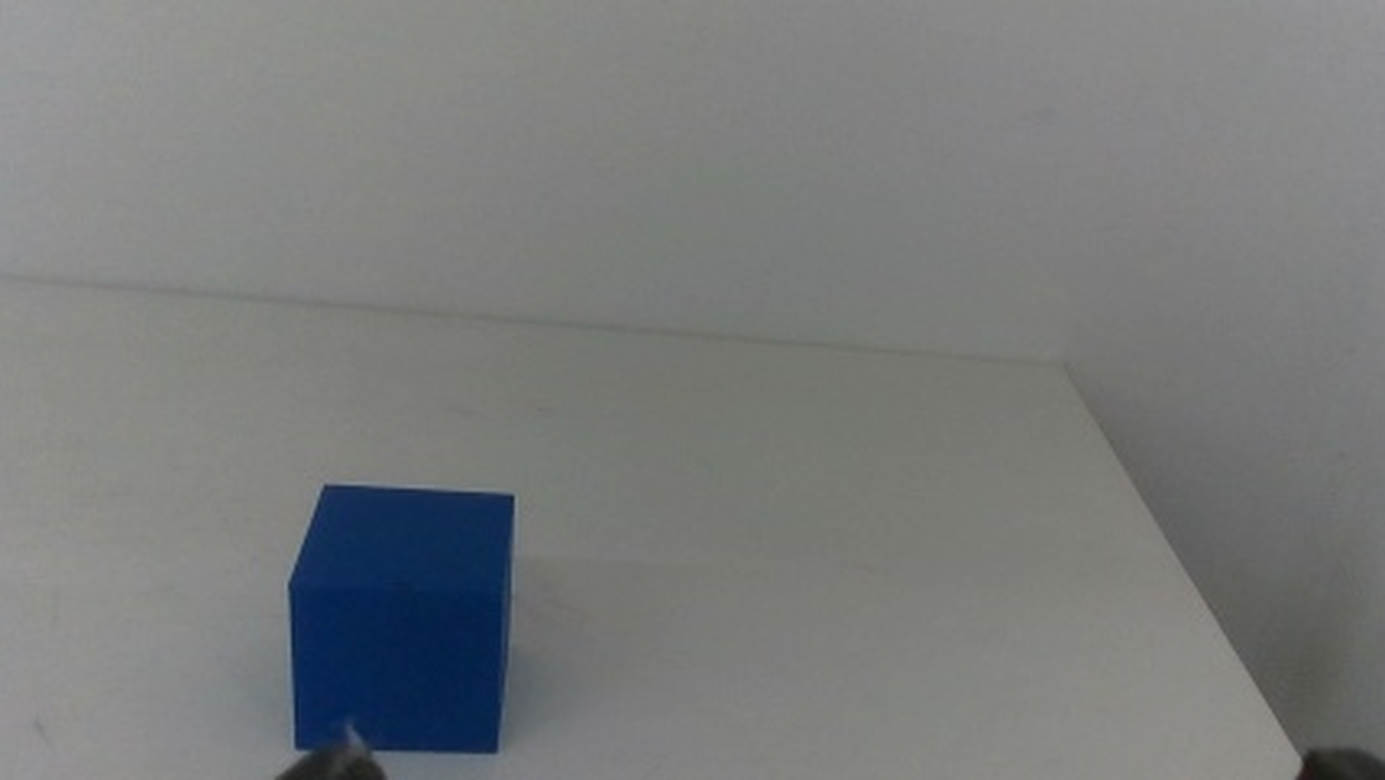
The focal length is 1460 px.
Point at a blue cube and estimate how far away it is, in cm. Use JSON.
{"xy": [399, 584], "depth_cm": 36.2}
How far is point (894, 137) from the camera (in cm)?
62.0
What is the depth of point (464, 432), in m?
0.553
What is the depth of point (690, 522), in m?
0.511
